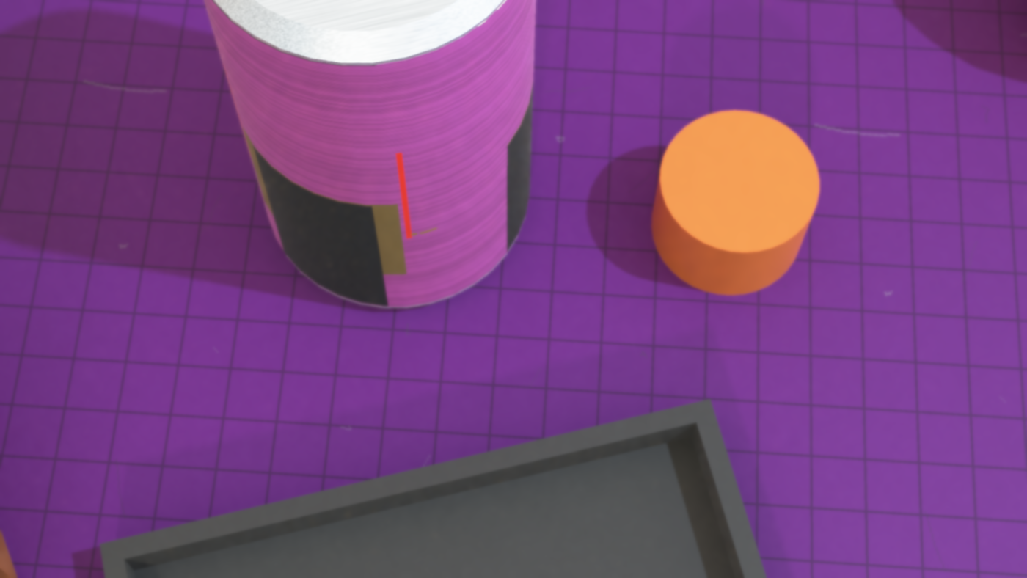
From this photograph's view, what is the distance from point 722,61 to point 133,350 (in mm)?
168

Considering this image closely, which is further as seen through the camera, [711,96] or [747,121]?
[711,96]

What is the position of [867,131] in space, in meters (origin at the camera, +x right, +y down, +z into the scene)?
(0.091, -0.041, 0.427)

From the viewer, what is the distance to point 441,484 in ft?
1.233

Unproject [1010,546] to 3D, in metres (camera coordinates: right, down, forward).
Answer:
(0.115, 0.060, 0.384)

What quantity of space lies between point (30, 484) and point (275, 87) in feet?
0.429

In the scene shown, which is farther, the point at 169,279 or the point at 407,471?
the point at 169,279

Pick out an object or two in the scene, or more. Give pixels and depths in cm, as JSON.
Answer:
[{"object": "cylinder", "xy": [733, 202], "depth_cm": 39.1}]

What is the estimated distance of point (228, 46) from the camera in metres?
0.317

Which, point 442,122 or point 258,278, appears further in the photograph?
point 258,278

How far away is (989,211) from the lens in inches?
16.47

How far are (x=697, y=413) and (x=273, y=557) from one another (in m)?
0.103

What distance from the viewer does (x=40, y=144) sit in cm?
42.4

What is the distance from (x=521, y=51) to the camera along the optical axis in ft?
1.087

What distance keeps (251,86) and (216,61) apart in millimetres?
116

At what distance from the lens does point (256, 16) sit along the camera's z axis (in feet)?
0.981

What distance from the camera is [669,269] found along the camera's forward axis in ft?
1.350

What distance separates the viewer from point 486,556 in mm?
379
